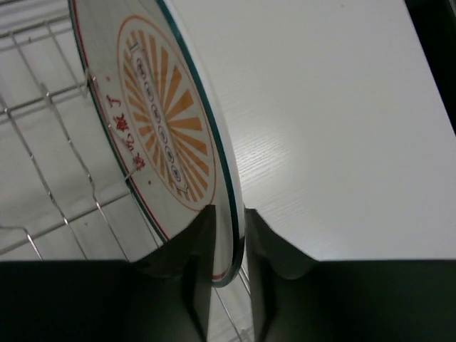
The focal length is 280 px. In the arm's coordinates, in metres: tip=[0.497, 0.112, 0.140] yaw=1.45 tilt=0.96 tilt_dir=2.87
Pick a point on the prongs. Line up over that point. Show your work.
Prongs: pixel (70, 142)
Going straight down, the gripper lands at: (227, 215)
Gap right in the picture ≈ -0.127 m
Gap up in the picture ≈ 0.065 m
Picture right, in the arm's axes = (cos(yaw), sin(yaw)) = (cos(1.45), sin(1.45)) = (0.121, 0.993)
Picture up, in the arm's axes = (-sin(yaw), cos(yaw)) = (-0.993, 0.121)
Move = gap right × picture right + gap up × picture up = -0.127 × (0.121, 0.993) + 0.065 × (-0.993, 0.121) = (-0.080, -0.118) m
Target = tip + move = (0.497, 0.112) + (-0.080, -0.118) = (0.417, -0.006) m
Length of the move = √((-0.080)² + (-0.118)²) = 0.143 m
Lined up before moving (within 0.02 m)? 0.143 ≥ 0.02, so no
